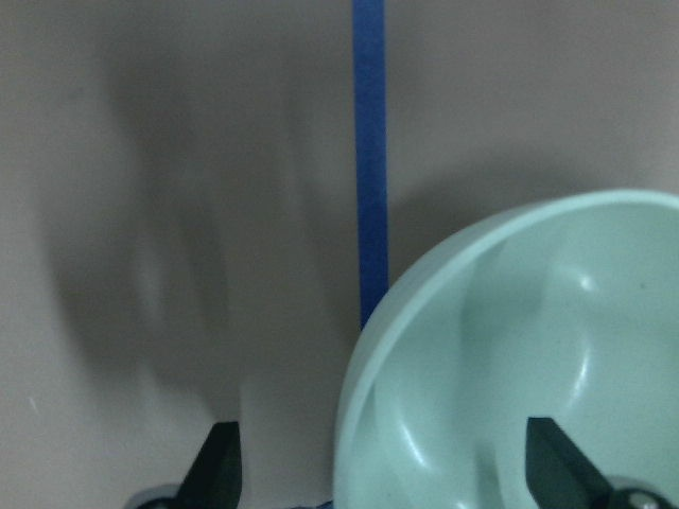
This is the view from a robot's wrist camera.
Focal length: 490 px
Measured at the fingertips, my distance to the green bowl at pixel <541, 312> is 0.07 m.
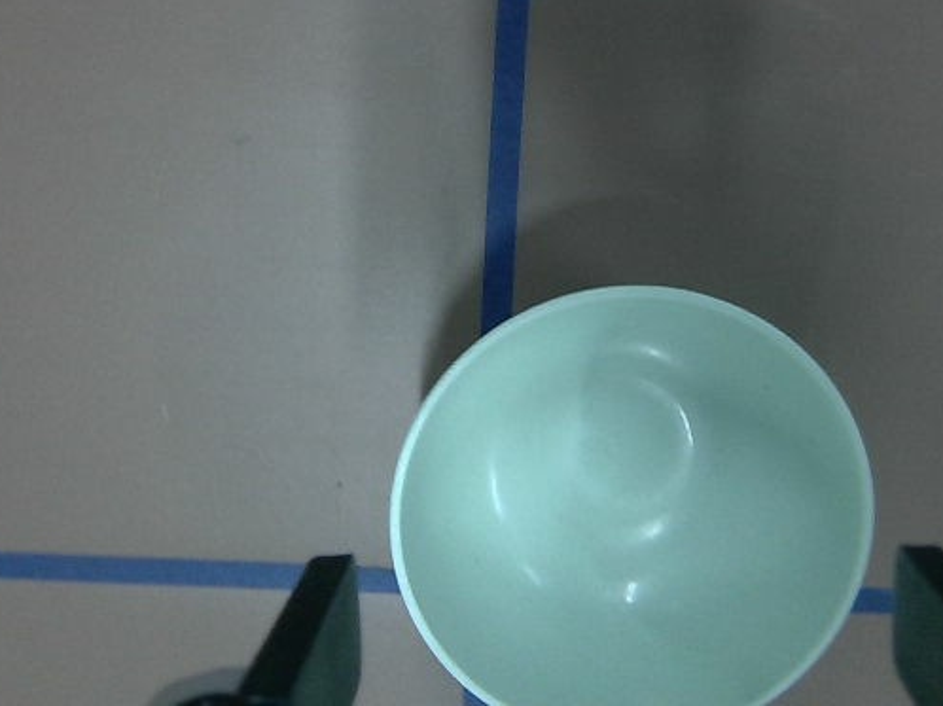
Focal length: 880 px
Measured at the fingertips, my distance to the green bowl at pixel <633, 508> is 0.14 m.
